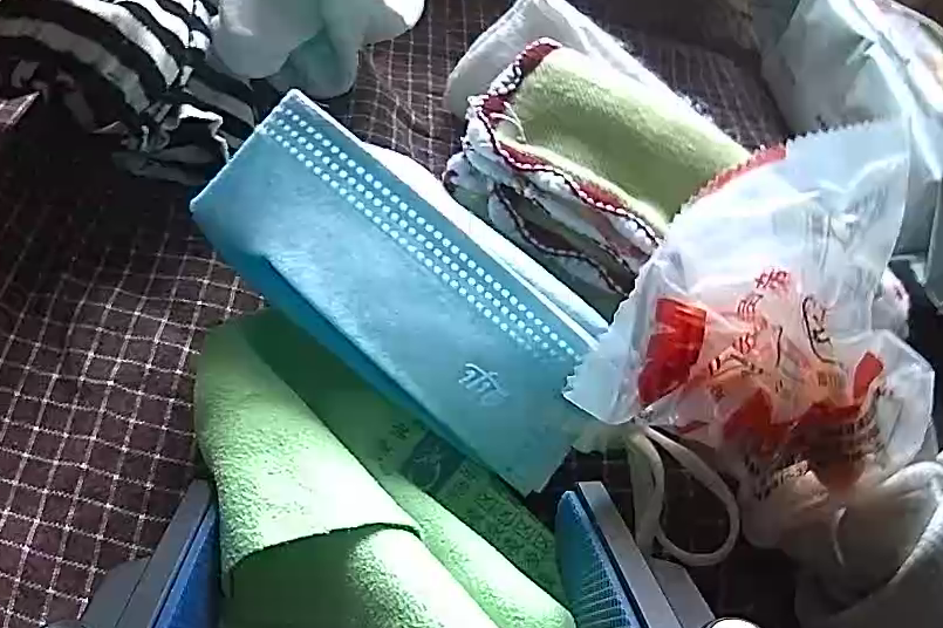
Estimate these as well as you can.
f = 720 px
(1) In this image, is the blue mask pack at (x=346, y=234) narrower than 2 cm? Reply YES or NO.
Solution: NO
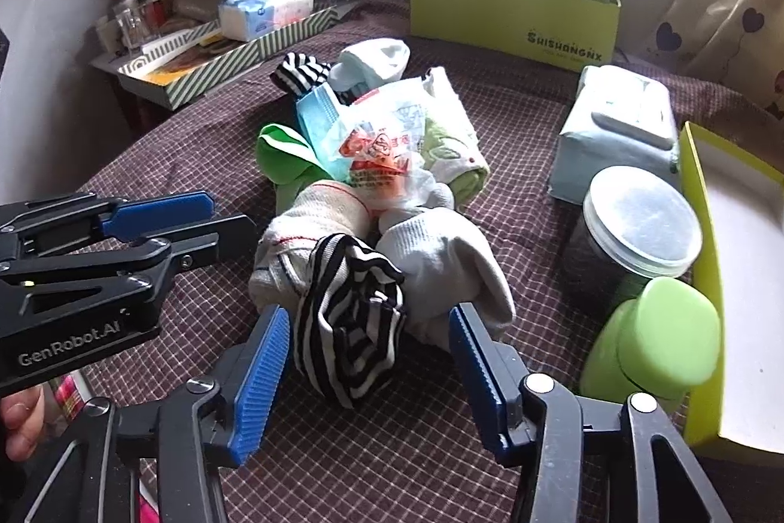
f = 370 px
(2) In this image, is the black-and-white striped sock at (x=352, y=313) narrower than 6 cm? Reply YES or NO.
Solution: YES
